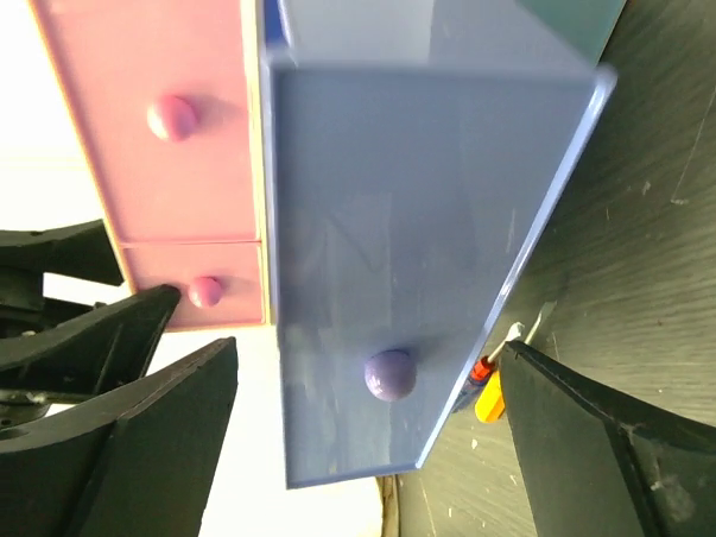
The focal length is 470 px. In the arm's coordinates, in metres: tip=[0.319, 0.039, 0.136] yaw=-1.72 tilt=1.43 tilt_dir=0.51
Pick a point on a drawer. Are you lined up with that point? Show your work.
Drawer: at (191, 267)
Where the gripper would land if it went straight down: (692, 337)
Error right in the image ~ -0.148 m
Error up in the image ~ 0.034 m
Image right, in the arm's axes = (cos(yaw), sin(yaw)) = (cos(-1.72), sin(-1.72)) = (-0.149, -0.989)
Image up, in the arm's axes = (-sin(yaw), cos(yaw)) = (0.989, -0.149)
Move = error right * image right + error up * image up = -0.148 * (-0.149, -0.989) + 0.034 * (0.989, -0.149) = (0.056, 0.141) m
Goal = tip + move = (0.319, 0.039) + (0.056, 0.141) = (0.375, 0.180) m
Distance to move = sqrt(0.056**2 + 0.141**2) = 0.152 m
Lined up (within 0.02 m)? 0.152 >= 0.02, so no
